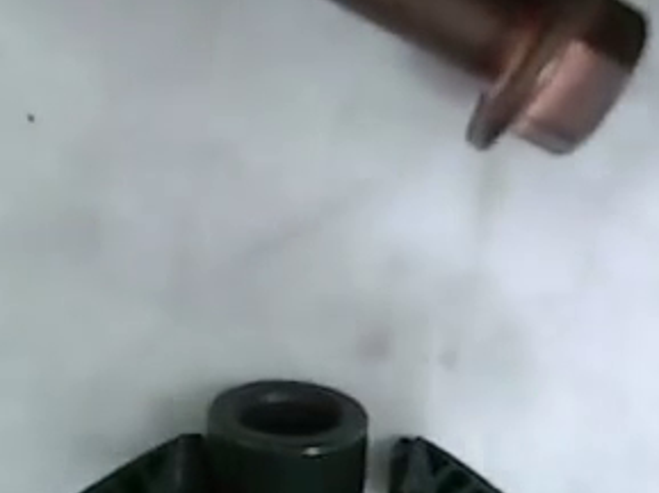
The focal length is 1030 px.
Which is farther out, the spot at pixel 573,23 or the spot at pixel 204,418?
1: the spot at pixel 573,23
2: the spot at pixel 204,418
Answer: 2
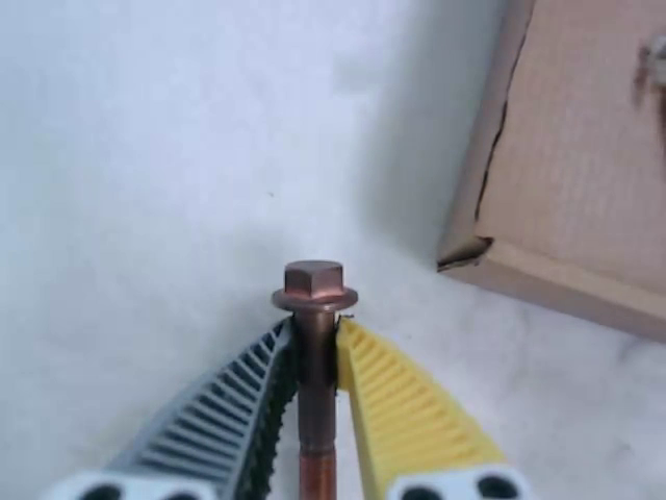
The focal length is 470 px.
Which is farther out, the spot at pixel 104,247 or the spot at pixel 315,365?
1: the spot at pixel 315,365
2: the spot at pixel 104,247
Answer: 2
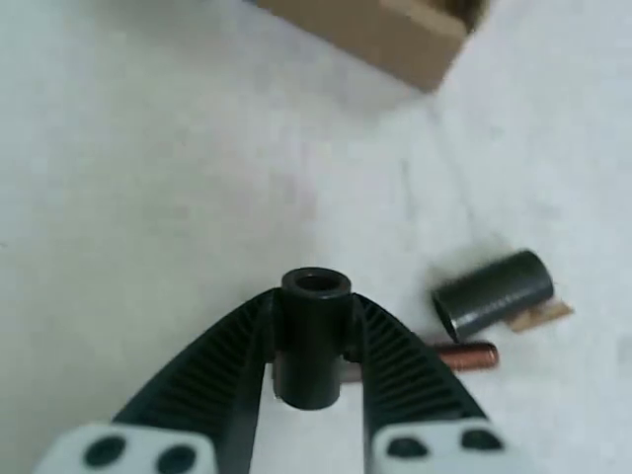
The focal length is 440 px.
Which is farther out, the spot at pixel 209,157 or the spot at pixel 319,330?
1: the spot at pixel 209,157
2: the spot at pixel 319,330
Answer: 1
